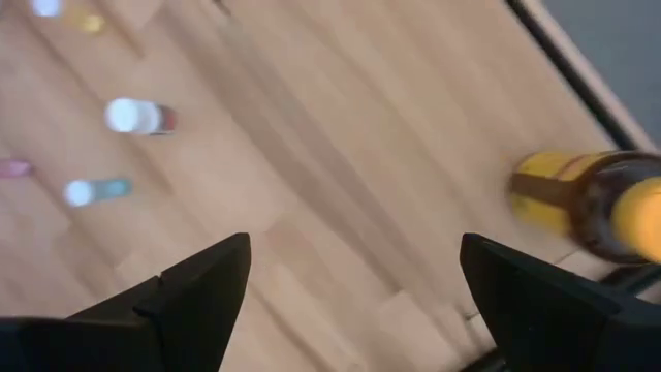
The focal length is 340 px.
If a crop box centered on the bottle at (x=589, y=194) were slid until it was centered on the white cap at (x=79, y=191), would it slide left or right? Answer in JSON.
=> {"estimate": "left"}
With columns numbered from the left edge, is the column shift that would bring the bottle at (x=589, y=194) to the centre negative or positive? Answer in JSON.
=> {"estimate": "negative"}
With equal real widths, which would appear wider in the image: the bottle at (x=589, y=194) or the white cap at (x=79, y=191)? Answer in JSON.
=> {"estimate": "the bottle"}
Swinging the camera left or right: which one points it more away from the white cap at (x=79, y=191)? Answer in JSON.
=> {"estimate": "right"}
